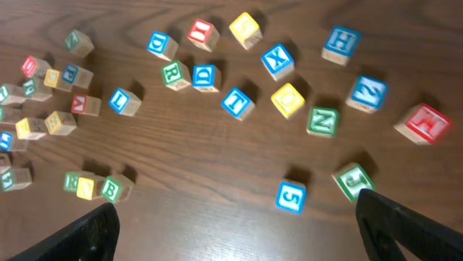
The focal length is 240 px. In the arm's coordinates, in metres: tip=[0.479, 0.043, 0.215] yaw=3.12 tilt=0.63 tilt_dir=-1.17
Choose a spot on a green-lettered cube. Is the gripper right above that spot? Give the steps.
Green-lettered cube: pixel (323, 116)
Going straight down, the gripper lands at: (278, 179)
Offset right in the image ≈ 0.055 m
Offset up in the image ≈ 0.075 m
Image right, in the arm's axes = (cos(yaw), sin(yaw)) = (cos(3.12), sin(3.12)) = (-1.000, 0.022)
Image up, in the arm's axes = (-sin(yaw), cos(yaw)) = (-0.022, -1.000)
Move = offset right × image right + offset up × image up = 0.055 × (-1.000, 0.022) + 0.075 × (-0.022, -1.000) = (-0.057, -0.074) m
New position = tip + move = (0.479, 0.043) + (-0.057, -0.074) = (0.422, -0.031) m
Length of the move = √((-0.057)² + (-0.074)²) = 0.093 m
Lined up (within 0.02 m)? 0.093 ≥ 0.02, so no
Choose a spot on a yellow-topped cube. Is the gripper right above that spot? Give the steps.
Yellow-topped cube: pixel (288, 101)
Going straight down, the gripper lands at: (278, 179)
Offset right in the image ≈ 0.016 m
Offset up in the image ≈ 0.095 m
Image right, in the arm's axes = (cos(yaw), sin(yaw)) = (cos(3.12), sin(3.12)) = (-1.000, 0.022)
Image up, in the arm's axes = (-sin(yaw), cos(yaw)) = (-0.022, -1.000)
Move = offset right × image right + offset up × image up = 0.016 × (-1.000, 0.022) + 0.095 × (-0.022, -1.000) = (-0.018, -0.095) m
New position = tip + move = (0.479, 0.043) + (-0.018, -0.095) = (0.461, -0.052) m
Length of the move = √((-0.018)² + (-0.095)²) = 0.097 m
Lined up (within 0.02 m)? 0.097 ≥ 0.02, so no
